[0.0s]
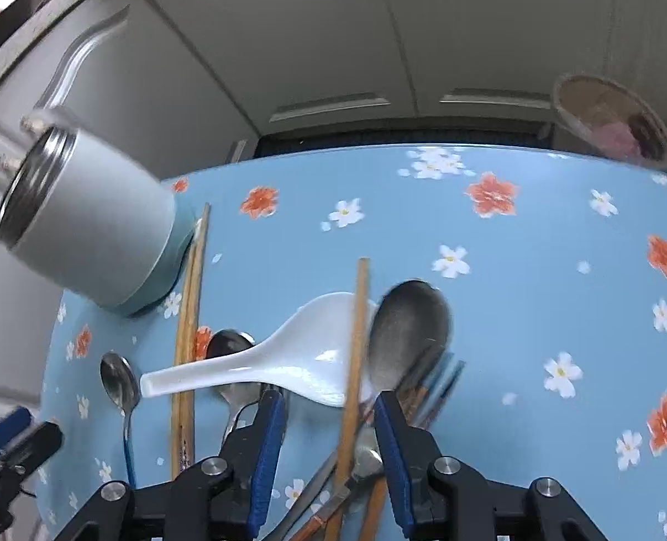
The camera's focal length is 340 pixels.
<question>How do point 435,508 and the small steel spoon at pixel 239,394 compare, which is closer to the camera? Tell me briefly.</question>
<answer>Point 435,508, it seems.</answer>
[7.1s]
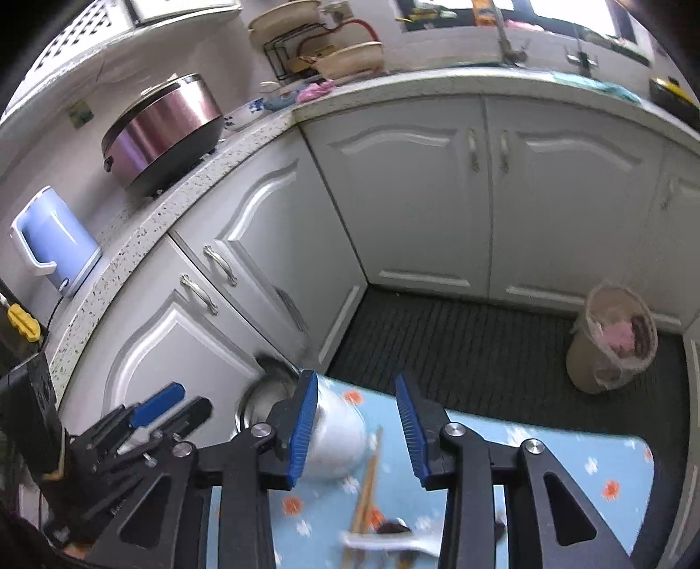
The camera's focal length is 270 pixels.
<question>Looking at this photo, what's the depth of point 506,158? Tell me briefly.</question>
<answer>Close to 0.448 m.</answer>
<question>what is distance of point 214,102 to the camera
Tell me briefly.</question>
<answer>0.395 m.</answer>
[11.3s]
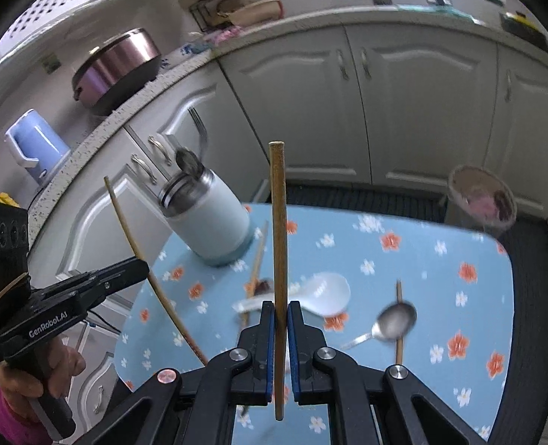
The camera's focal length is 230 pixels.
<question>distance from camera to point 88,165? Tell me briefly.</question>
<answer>0.392 m or so.</answer>
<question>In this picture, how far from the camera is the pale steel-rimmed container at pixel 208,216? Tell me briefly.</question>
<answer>0.282 m from the camera.</answer>
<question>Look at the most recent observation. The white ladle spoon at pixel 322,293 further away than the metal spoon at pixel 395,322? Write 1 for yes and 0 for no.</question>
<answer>1</answer>
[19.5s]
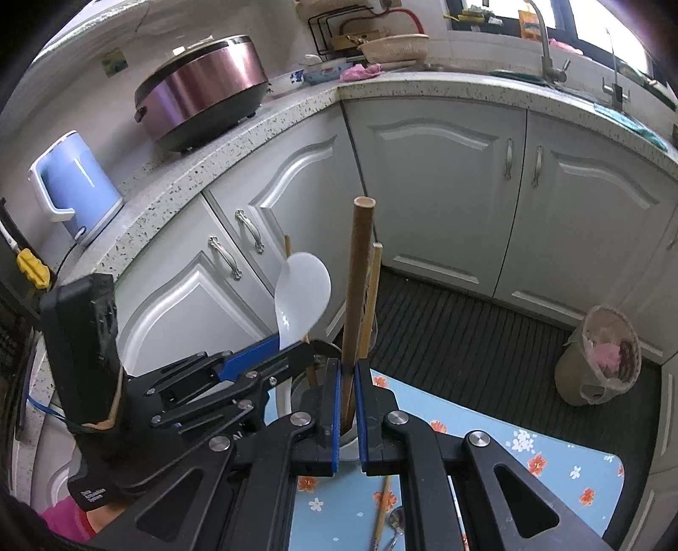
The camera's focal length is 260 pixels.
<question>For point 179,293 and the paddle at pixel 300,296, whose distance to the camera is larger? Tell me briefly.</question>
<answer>Point 179,293.</answer>
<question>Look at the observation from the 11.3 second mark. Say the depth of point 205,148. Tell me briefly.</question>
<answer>Point 205,148 sits about 0.721 m away.</answer>
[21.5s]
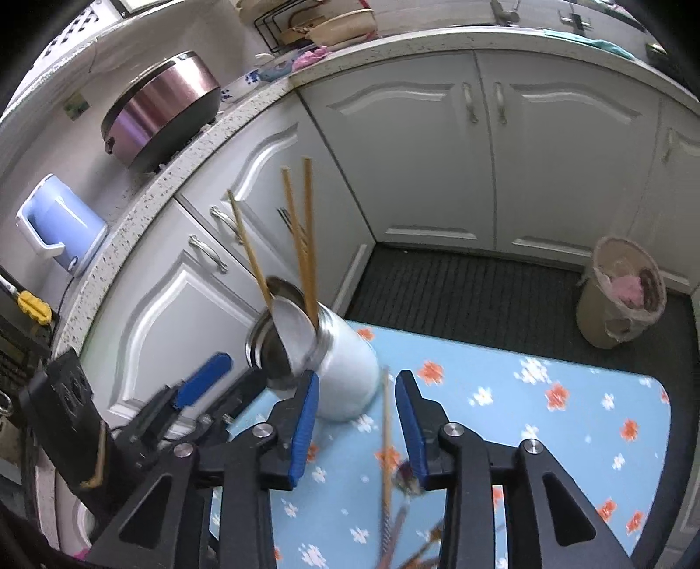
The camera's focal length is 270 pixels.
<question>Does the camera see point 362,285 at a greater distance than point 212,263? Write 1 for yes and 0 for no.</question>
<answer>1</answer>
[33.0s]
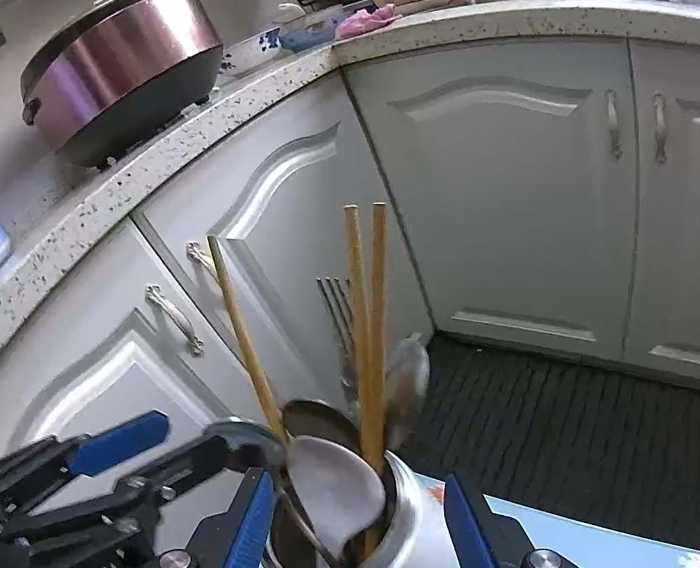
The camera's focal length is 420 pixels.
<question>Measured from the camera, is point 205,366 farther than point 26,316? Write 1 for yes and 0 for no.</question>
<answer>1</answer>
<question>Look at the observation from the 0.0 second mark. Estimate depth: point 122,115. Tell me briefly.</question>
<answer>Maybe 0.509 m.</answer>
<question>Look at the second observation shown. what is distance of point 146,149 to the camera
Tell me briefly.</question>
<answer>It's 0.343 m away.</answer>
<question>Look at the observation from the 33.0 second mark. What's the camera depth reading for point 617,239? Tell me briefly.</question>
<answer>Its depth is about 0.608 m.</answer>
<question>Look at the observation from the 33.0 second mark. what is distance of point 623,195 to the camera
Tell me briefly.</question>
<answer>Approximately 0.554 m.</answer>
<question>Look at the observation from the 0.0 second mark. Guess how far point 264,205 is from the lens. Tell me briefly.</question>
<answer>Somewhere near 0.224 m.</answer>
